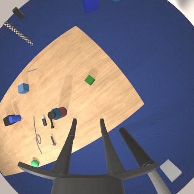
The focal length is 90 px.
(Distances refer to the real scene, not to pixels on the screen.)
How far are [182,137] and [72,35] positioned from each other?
212.3 cm

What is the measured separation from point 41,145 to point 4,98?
0.448m

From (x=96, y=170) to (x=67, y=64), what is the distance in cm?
143.8

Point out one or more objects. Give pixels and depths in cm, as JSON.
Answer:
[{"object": "block", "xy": [89, 79], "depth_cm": 37.6}, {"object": "cylinder", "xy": [14, 118], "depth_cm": 35.6}, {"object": "plug", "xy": [44, 120], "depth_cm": 39.5}, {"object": "bolt", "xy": [51, 123], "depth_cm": 39.3}, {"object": "bottle", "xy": [57, 113], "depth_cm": 31.5}]

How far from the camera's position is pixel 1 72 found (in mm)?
1180

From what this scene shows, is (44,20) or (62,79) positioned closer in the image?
(62,79)

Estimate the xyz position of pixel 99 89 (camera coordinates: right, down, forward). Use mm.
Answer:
(13, -32, 405)

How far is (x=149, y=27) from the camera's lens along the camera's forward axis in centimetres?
112.1

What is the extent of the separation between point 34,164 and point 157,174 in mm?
687

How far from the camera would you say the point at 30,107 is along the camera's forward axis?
0.412m

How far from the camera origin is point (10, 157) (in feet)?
1.327

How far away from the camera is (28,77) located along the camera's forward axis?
419mm

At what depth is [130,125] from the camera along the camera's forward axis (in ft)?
3.540

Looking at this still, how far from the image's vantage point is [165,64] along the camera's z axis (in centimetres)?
109.3

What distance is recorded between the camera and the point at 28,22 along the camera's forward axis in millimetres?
1211

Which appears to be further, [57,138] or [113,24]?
[113,24]

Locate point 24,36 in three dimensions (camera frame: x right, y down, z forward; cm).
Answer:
(-112.6, -98.7, 89.1)

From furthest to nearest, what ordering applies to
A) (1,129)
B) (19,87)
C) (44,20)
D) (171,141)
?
(44,20) → (171,141) → (1,129) → (19,87)
